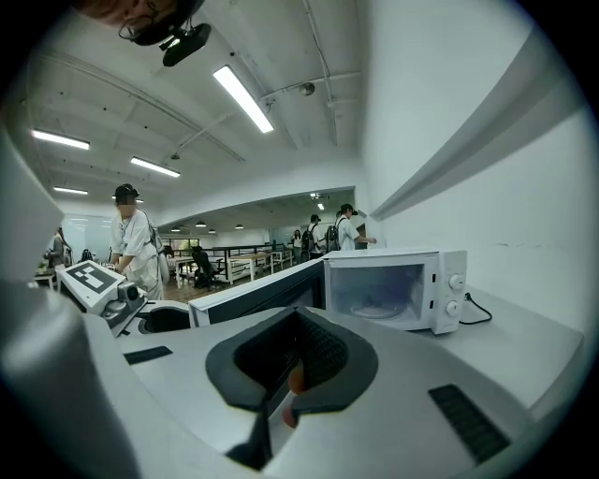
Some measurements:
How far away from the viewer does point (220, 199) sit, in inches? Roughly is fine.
Close to 140 in.
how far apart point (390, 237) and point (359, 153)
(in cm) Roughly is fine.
About 173 cm, straight-line.
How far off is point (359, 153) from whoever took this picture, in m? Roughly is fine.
Approximately 2.41 m.
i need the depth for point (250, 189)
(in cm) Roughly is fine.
Its depth is about 328 cm.
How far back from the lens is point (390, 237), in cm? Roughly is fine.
182 cm from the camera.
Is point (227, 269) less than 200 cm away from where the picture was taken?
no
